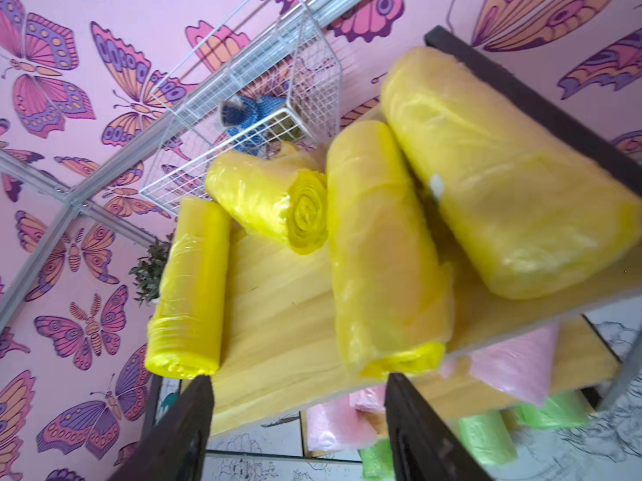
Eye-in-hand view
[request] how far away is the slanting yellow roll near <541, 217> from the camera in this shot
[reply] Maybe 10.2 cm.
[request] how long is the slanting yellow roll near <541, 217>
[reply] It comes to about 13.1 cm.
